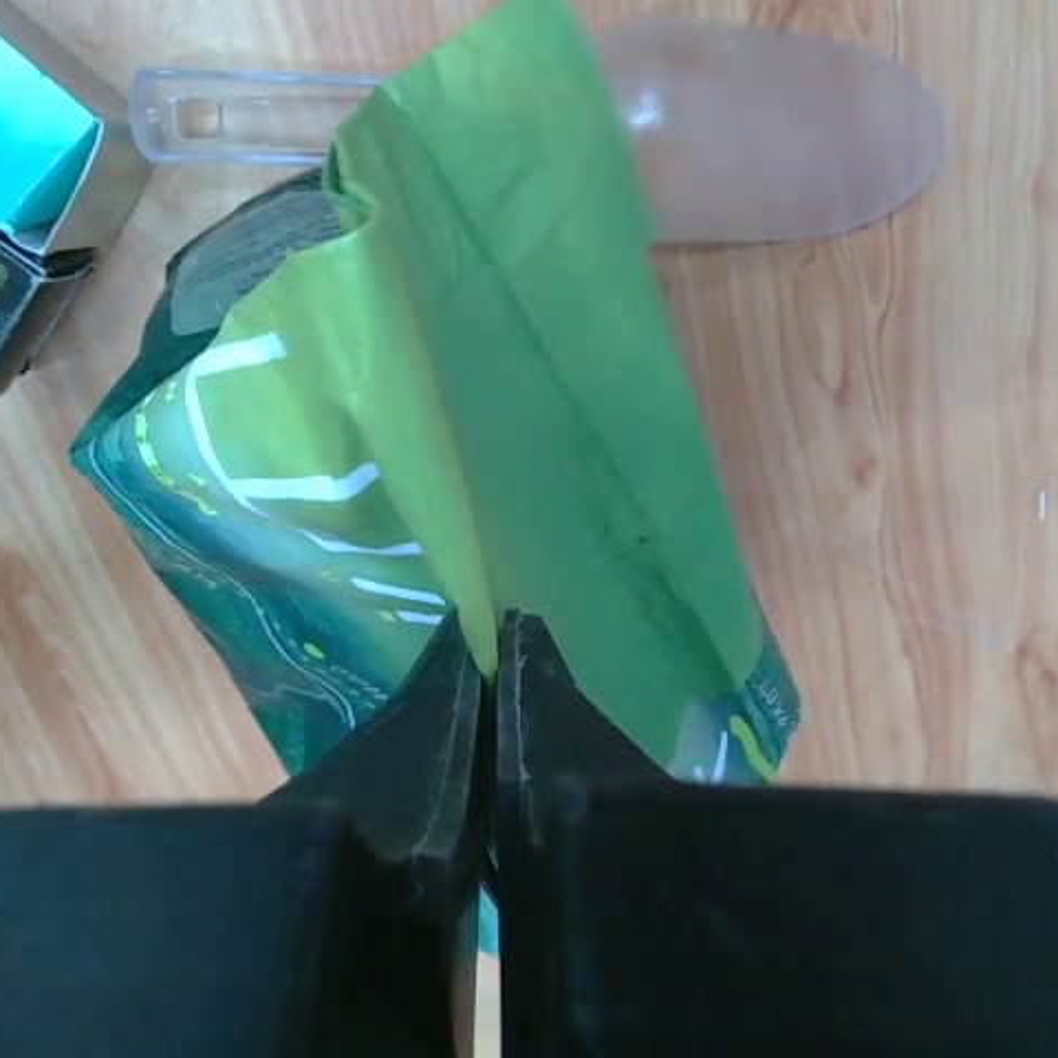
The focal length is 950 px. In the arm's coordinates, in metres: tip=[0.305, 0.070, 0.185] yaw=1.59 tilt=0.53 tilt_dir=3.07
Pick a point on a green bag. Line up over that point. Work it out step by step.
Green bag: pixel (391, 441)
Spot straight below the gripper: (464, 398)
Offset right in the picture ≈ -0.012 m
Offset up in the picture ≈ 0.036 m (measured parallel to the ground, though from here the point appears below the landing spot)
Picture right, in the arm's axes = (cos(yaw), sin(yaw)) = (cos(1.59), sin(1.59)) = (-0.019, 1.000)
Picture up, in the arm's axes = (-sin(yaw), cos(yaw)) = (-1.000, -0.019)
Move = offset right × picture right + offset up × picture up = -0.012 × (-0.019, 1.000) + 0.036 × (-1.000, -0.019) = (-0.036, -0.013) m
Goal = tip + move = (0.305, 0.070) + (-0.036, -0.013) = (0.269, 0.057) m
Distance to move = √((-0.036)² + (-0.013)²) = 0.038 m
Lined up already (within 0.02 m)? 0.038 ≥ 0.02, so no
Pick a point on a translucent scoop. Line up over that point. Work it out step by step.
Translucent scoop: pixel (787, 126)
Spot straight below the gripper: (464, 398)
Offset right in the picture ≈ 0.099 m
Offset up in the picture ≈ 0.082 m
Picture right, in the arm's axes = (cos(yaw), sin(yaw)) = (cos(1.59), sin(1.59)) = (-0.019, 1.000)
Picture up, in the arm's axes = (-sin(yaw), cos(yaw)) = (-1.000, -0.019)
Move = offset right × picture right + offset up × picture up = 0.099 × (-0.019, 1.000) + 0.082 × (-1.000, -0.019) = (-0.084, 0.097) m
Goal = tip + move = (0.305, 0.070) + (-0.084, 0.097) = (0.221, 0.167) m
Distance to move = √((-0.084)² + 0.097²) = 0.128 m
Lined up already (within 0.02 m)? 0.128 ≥ 0.02, so no
